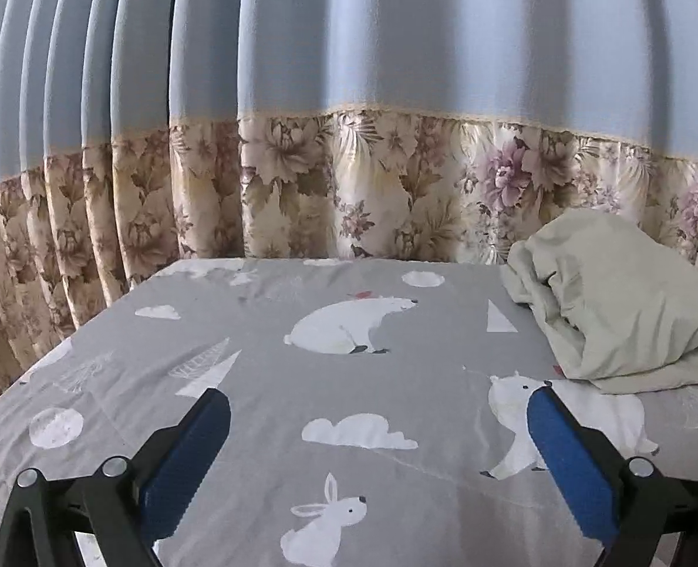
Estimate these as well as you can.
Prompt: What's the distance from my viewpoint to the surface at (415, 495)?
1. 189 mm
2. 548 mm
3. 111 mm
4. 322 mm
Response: 1

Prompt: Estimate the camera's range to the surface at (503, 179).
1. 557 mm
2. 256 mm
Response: 1

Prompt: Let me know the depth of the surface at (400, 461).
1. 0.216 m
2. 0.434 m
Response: 1

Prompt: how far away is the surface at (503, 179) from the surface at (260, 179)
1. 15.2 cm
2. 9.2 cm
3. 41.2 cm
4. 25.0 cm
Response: 3

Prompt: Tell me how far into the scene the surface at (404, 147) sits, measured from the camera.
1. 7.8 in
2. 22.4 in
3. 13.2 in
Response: 2

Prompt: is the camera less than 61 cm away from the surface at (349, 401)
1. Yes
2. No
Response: 1

